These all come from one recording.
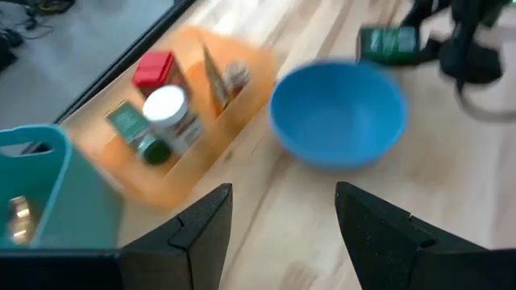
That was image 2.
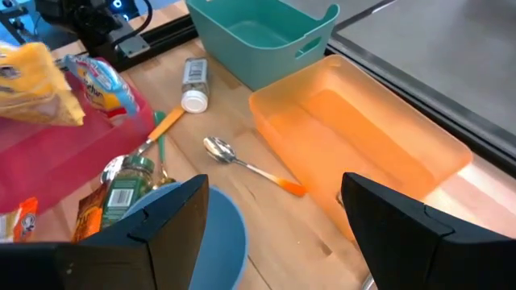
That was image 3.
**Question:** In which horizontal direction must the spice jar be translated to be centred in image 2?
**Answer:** right

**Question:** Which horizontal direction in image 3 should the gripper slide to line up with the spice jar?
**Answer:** left

